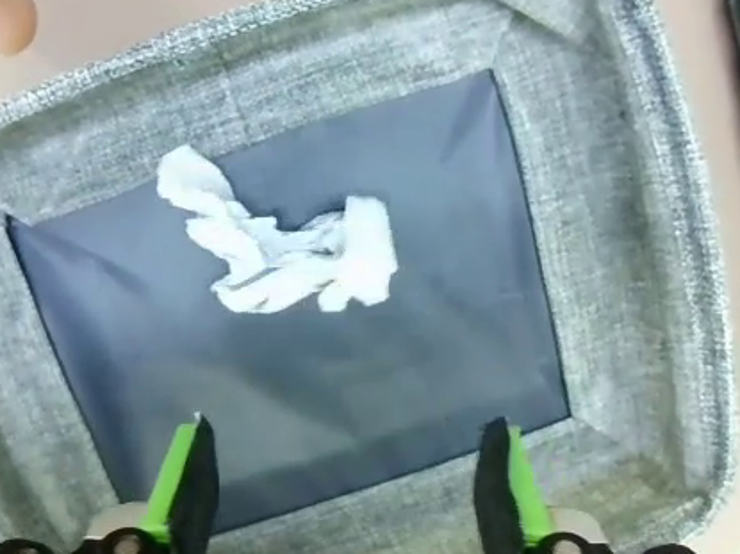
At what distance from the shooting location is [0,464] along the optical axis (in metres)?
0.227

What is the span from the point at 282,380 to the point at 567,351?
12.2 centimetres

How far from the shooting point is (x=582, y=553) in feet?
0.328

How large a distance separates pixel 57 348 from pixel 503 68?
0.706 ft

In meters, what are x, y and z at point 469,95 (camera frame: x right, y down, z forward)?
(0.040, -0.072, 0.248)

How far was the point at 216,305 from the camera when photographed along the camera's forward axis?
25.4 centimetres

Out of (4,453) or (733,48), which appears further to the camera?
(733,48)

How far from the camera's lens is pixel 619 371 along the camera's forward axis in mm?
265

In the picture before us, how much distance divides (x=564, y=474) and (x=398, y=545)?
0.083 m

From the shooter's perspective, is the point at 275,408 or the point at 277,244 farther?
the point at 275,408

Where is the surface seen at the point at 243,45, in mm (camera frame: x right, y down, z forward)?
(-41, -78, 206)

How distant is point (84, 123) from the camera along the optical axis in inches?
8.91

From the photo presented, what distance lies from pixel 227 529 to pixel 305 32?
0.698 ft

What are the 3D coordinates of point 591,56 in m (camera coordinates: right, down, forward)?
(0.082, -0.081, 0.221)

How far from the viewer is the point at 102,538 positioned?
10.0 centimetres

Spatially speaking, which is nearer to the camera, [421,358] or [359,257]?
[359,257]

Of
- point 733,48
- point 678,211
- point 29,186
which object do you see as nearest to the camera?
point 678,211

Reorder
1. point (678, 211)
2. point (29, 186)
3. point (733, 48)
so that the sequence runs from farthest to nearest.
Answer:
point (733, 48) > point (29, 186) > point (678, 211)

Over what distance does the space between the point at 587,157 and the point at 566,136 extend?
12 mm

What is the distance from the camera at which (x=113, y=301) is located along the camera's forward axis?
24.9 centimetres

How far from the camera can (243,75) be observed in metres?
0.233

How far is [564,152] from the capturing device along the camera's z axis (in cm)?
24.9

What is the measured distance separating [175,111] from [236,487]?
160 millimetres
